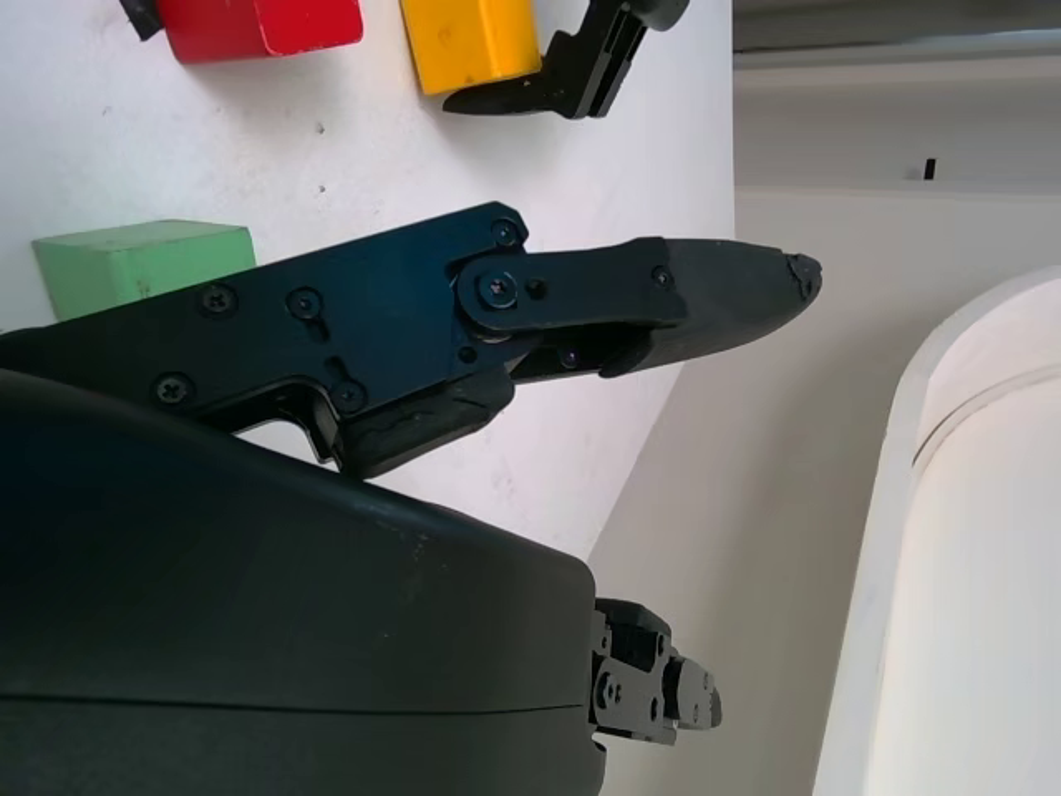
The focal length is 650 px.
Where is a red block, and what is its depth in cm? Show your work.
Location: (208, 29)
Edges: (166, 31), (362, 31)
Apparent span = 362 - 166 = 196 px
Actual span ≈ 6.6 cm
Distance from the camera = focal length * actual span / apparent span = 650 * 6.6 / 196 = 21.9 cm
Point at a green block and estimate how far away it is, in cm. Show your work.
Location: (101, 269)
Edges: (45, 281), (248, 231)
Apparent span = sqrt((248 - 45)^2 + (281 - 231)^2) = 209 px
Actual span ≈ 6.6 cm
Distance from the camera = focal length * actual span / apparent span = 650 * 6.6 / 209 = 20.5 cm
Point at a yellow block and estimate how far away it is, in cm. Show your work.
Location: (469, 42)
Edges: (412, 48), (535, 30)
Apparent span = sqrt((535 - 412)^2 + (48 - 30)^2) = 124 px
Actual span ≈ 6.5 cm
Distance from the camera = focal length * actual span / apparent span = 650 * 6.5 / 124 = 34.1 cm
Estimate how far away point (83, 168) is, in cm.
21.6
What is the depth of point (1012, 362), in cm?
107.3
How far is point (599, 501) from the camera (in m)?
0.708
